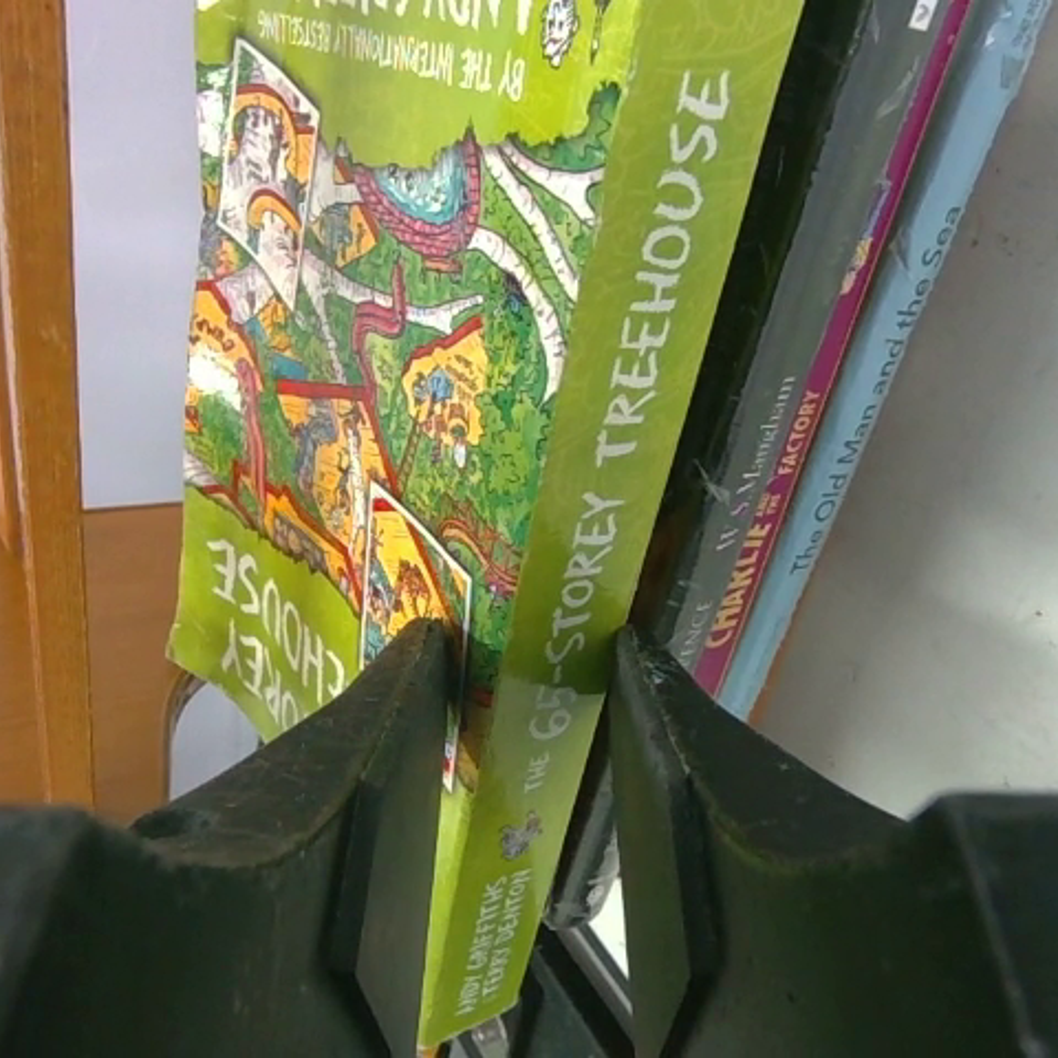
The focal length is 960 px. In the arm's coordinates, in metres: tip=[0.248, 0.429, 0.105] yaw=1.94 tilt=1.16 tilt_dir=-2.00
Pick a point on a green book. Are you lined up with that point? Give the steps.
Green book: at (371, 287)
Going straight down, the gripper lands at: (705, 615)
Offset right in the picture ≈ -0.027 m
Offset up in the picture ≈ 0.055 m
Picture right, in the arm's axes = (cos(yaw), sin(yaw)) = (cos(1.94), sin(1.94)) = (-0.361, 0.933)
Picture up, in the arm's axes = (-sin(yaw), cos(yaw)) = (-0.933, -0.361)
Move = offset right × picture right + offset up × picture up = -0.027 × (-0.361, 0.933) + 0.055 × (-0.933, -0.361) = (-0.042, -0.045) m
Goal = tip + move = (0.248, 0.429) + (-0.042, -0.045) = (0.206, 0.384) m
Distance to move = √((-0.042)² + (-0.045)²) = 0.062 m
Lined up (within 0.02 m)? 0.062 ≥ 0.02, so no
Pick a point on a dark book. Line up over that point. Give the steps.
Dark book: at (785, 373)
Going straight down, the gripper lands at: (705, 615)
Offset right in the picture ≈ 0.018 m
Offset up in the picture ≈ 0.042 m
Picture right, in the arm's axes = (cos(yaw), sin(yaw)) = (cos(1.94), sin(1.94)) = (-0.361, 0.933)
Picture up, in the arm's axes = (-sin(yaw), cos(yaw)) = (-0.933, -0.361)
Move = offset right × picture right + offset up × picture up = 0.018 × (-0.361, 0.933) + 0.042 × (-0.933, -0.361) = (-0.046, 0.002) m
Goal = tip + move = (0.248, 0.429) + (-0.046, 0.002) = (0.202, 0.431) m
Distance to move = √((-0.046)² + 0.002²) = 0.046 m
Lined up to begin with (within 0.02 m)? 0.046 ≥ 0.02, so no
